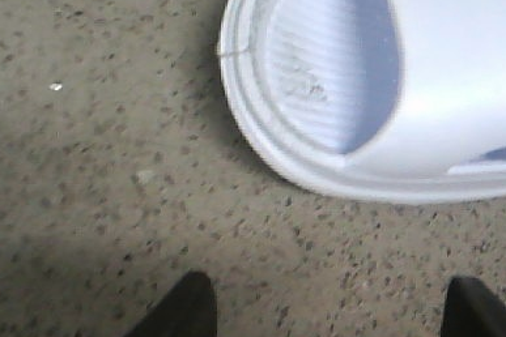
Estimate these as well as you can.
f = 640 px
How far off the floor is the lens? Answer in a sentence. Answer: The camera is at 0.189 m.
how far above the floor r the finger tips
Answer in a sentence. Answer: The tips are 0.082 m up.
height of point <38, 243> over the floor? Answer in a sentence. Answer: Its height is 0.000 m.
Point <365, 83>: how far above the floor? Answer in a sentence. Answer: It's 0.026 m up.
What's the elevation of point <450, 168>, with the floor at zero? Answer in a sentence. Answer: It's 0.031 m up.
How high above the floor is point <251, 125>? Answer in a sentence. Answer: It's 0.026 m up.
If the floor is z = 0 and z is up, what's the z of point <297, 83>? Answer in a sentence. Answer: Its height is 0.023 m.
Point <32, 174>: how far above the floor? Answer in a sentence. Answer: Its height is 0.000 m.
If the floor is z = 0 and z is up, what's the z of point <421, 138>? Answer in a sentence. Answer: Its height is 0.039 m.
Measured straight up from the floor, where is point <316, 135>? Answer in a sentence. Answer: Its height is 0.026 m.
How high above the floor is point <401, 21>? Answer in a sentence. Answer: Its height is 0.043 m.
